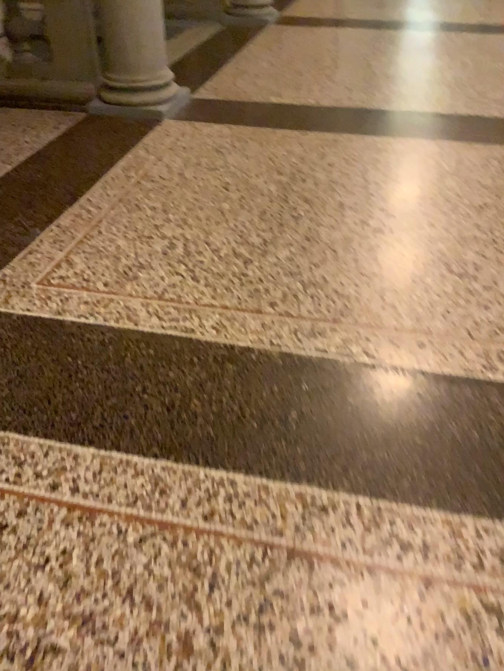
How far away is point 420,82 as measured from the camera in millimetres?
4836

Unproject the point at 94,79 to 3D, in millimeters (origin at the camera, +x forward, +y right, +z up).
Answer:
(3985, -1052, 1712)

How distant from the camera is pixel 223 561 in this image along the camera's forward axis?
4.50 feet

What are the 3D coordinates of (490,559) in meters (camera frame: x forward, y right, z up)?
(1.38, 0.55, -0.51)

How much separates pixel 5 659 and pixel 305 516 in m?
0.71

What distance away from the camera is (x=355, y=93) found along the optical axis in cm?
457

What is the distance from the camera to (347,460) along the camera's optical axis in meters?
1.62

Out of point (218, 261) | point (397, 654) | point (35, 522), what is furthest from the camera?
point (218, 261)

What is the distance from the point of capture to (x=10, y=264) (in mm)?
2457

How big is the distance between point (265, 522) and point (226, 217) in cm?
171

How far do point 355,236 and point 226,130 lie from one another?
5.24ft

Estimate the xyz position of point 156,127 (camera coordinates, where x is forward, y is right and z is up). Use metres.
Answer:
(3.86, -0.62, 1.35)

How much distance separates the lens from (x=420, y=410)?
1.77 metres

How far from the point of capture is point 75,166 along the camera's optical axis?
131 inches

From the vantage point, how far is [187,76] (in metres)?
4.83

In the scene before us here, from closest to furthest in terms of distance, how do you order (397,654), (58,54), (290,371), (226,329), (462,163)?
1. (397,654)
2. (290,371)
3. (226,329)
4. (462,163)
5. (58,54)

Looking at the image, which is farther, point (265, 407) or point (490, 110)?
point (490, 110)

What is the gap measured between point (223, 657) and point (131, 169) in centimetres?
269

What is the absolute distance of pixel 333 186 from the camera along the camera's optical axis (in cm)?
314

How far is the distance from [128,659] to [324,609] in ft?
1.37

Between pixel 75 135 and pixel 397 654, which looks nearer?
pixel 397 654

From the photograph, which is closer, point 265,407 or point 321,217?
point 265,407

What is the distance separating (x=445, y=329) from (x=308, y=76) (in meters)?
3.56
